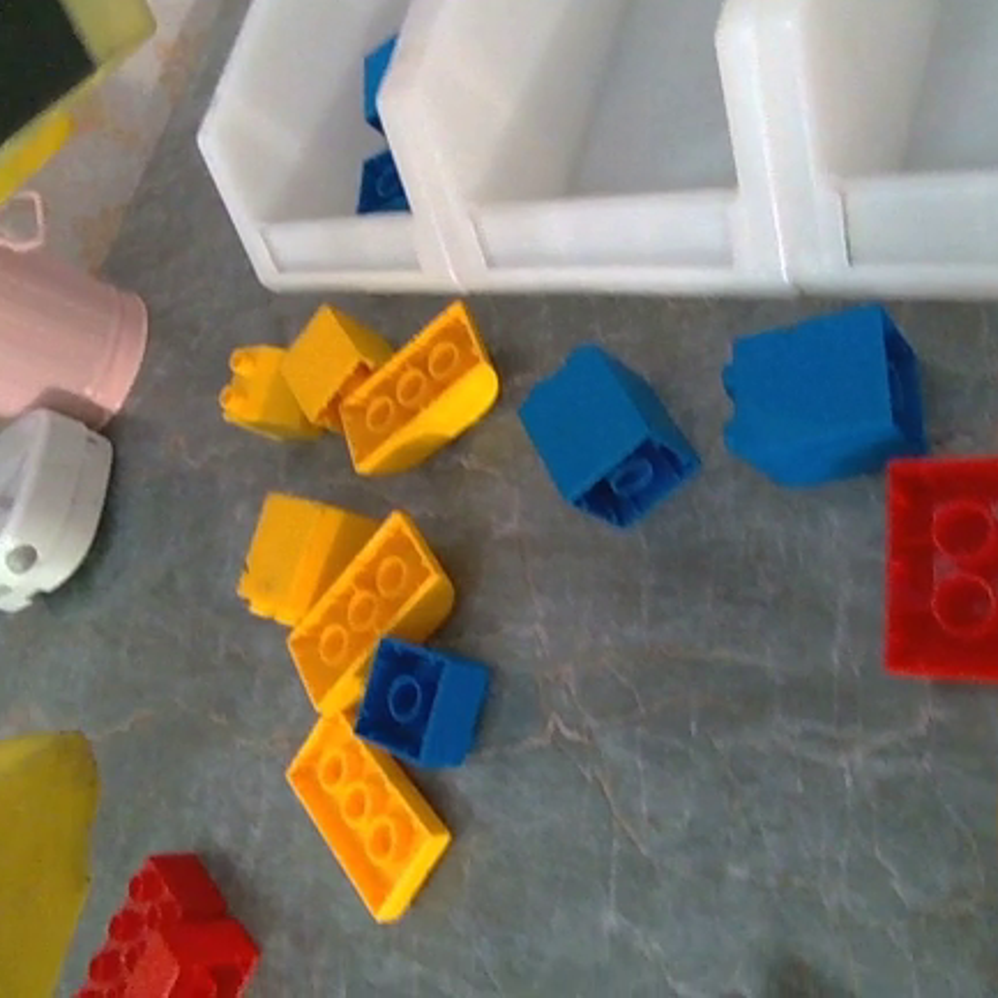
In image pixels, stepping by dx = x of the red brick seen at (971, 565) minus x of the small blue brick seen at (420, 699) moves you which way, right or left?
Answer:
right
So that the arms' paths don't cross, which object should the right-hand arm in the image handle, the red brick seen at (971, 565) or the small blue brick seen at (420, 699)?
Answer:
the red brick
